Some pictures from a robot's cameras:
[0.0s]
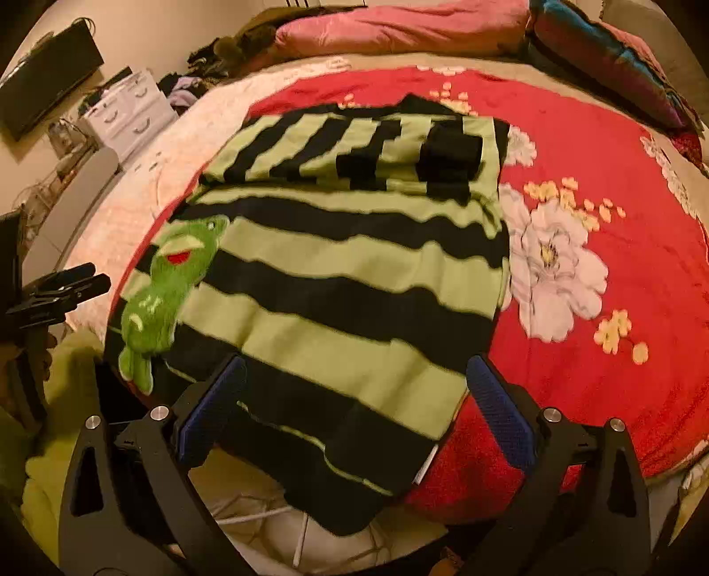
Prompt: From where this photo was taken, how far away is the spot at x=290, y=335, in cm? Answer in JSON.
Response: {"answer_cm": 19.5}

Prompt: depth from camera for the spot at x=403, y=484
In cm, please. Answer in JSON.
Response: {"answer_cm": 12.8}

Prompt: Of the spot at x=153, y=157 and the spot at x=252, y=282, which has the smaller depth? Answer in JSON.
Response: {"answer": "spot at x=252, y=282"}

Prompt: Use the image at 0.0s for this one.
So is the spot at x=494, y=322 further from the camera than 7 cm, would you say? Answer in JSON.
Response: {"answer": true}

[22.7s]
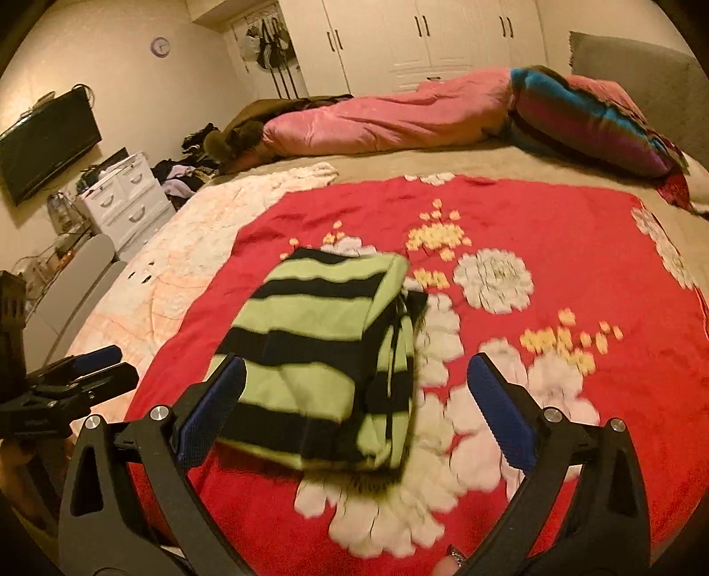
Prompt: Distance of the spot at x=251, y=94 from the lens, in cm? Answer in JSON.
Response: {"answer_cm": 269.5}

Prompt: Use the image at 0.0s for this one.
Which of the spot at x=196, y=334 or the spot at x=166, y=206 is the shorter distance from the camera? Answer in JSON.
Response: {"answer": "spot at x=196, y=334"}

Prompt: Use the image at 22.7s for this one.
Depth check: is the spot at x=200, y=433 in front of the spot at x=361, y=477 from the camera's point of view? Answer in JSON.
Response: {"answer": true}

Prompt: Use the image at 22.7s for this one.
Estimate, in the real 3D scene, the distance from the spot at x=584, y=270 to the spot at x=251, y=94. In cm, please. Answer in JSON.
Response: {"answer_cm": 376.1}

